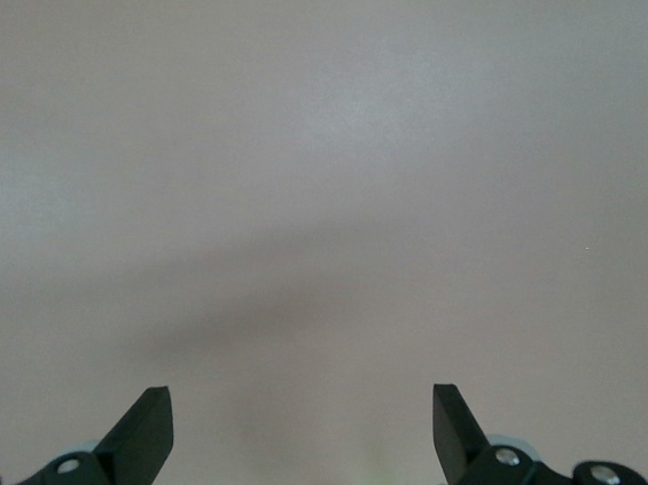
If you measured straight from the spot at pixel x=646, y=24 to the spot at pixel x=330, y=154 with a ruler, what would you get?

0.461m

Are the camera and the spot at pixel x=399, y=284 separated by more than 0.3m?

yes

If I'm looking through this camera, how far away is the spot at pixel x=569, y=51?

0.588m

